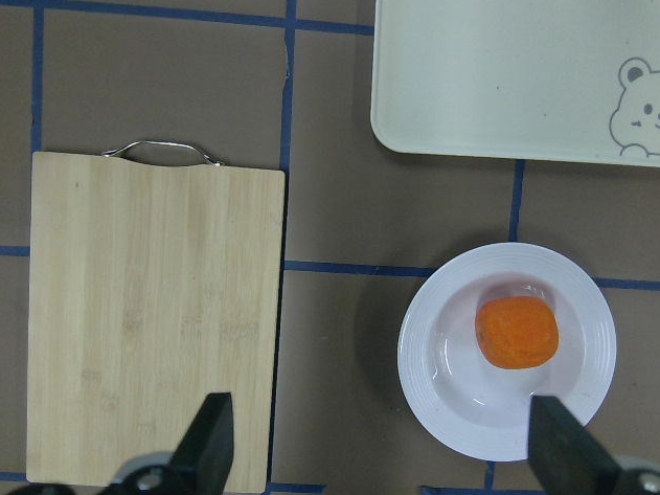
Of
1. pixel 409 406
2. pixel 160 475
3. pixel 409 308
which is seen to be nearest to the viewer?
pixel 160 475

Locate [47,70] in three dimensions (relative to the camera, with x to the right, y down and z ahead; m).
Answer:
(-0.279, -0.175, 0.478)

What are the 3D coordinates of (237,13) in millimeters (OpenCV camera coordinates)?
(-91, -232, 480)

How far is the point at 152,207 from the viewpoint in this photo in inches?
19.22

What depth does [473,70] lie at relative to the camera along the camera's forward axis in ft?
1.61

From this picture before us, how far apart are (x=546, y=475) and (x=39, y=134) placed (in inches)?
20.66

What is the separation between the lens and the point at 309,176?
1.628 feet

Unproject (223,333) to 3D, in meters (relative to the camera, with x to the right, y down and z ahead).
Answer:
(-0.111, 0.089, 0.502)

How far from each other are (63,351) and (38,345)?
2.6 centimetres

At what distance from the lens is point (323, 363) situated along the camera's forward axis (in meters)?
0.52

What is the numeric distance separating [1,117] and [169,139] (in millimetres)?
167

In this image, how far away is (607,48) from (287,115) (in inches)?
13.21

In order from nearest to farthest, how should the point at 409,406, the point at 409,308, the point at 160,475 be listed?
the point at 160,475 < the point at 409,308 < the point at 409,406

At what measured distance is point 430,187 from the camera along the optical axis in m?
0.50

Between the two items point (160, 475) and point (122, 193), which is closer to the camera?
point (160, 475)

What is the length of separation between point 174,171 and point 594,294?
0.44 metres

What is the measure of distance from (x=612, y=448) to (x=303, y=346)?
364 mm

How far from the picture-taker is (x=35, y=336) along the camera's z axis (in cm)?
49.6

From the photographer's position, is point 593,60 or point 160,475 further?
point 593,60

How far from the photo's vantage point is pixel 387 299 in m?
0.51

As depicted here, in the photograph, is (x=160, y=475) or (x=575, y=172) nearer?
(x=160, y=475)

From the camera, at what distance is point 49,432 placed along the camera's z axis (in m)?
0.51

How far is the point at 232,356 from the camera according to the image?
0.51 m
